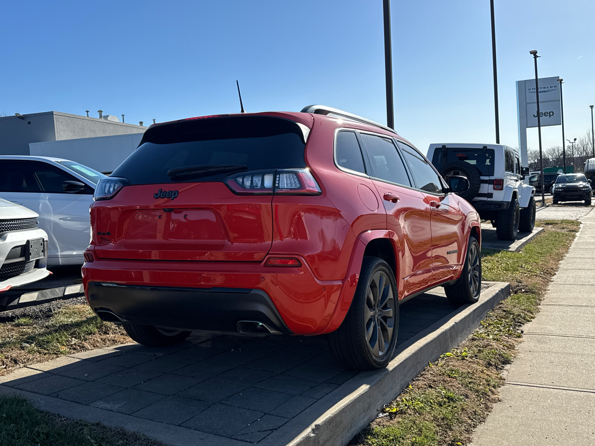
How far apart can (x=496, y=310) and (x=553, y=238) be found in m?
8.48

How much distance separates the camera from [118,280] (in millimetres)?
3375

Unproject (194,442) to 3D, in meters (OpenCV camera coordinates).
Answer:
(-0.48, 1.02, 2.57)

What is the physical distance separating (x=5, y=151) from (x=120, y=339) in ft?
121

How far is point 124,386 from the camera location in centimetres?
344

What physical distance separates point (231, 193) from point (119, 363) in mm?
1696

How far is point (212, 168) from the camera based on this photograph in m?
3.26

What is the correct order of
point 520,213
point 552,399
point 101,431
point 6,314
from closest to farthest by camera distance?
point 101,431
point 552,399
point 6,314
point 520,213

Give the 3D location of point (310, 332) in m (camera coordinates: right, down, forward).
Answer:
(0.08, 0.62, 3.15)

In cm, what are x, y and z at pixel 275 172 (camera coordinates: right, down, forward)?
(-13, -29, 316)

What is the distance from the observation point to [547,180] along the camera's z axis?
148 feet

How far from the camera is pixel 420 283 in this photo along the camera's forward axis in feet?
15.0

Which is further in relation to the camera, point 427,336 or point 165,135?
point 427,336

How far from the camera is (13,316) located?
536cm

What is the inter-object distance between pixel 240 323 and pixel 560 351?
337 centimetres

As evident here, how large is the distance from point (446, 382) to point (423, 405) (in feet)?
1.74

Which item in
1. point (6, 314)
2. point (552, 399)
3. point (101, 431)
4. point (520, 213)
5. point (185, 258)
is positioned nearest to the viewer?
point (101, 431)

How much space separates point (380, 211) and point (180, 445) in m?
1.96

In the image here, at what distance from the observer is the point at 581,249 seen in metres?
12.1

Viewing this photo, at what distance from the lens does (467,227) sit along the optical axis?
5863 millimetres

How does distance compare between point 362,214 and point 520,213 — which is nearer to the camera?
point 362,214

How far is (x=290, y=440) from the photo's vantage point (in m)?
2.57
